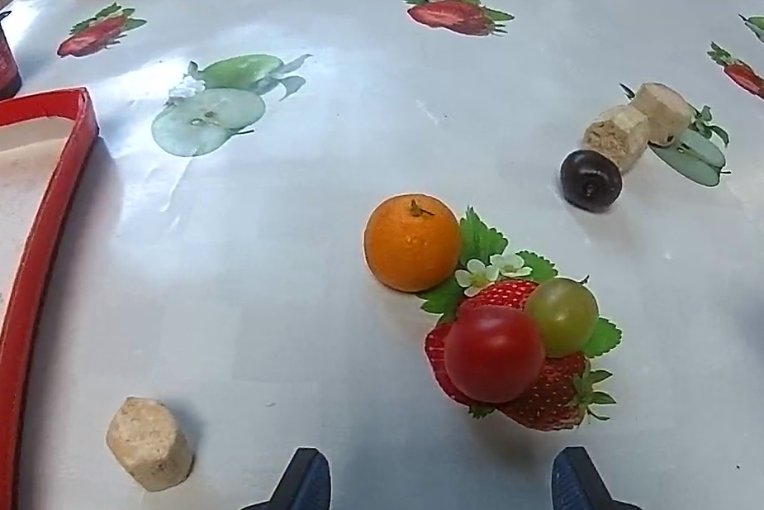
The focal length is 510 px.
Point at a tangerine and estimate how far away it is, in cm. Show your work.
Location: (412, 243)
Edges: (412, 193), (412, 293)
Size in pixels = 293 - 193 = 100 px
True size ≈ 3.4 cm
Distance from the camera = focal length × true size / size in pixels = 510 × 3.4 / 100 = 17.3 cm
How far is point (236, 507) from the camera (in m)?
0.139
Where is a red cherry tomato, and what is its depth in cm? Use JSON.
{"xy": [495, 353], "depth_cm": 14.8}
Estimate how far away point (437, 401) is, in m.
0.166
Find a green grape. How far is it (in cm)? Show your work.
Location: (562, 316)
Edges: (548, 280), (582, 348)
Size in pixels = √((582 - 548)² + (348 - 280)²) = 76 px
True size ≈ 2.6 cm
Distance from the camera = focal length × true size / size in pixels = 510 × 2.6 / 76 = 17.4 cm
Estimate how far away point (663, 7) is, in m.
0.399
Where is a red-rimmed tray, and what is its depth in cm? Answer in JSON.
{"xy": [28, 365], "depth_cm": 14.8}
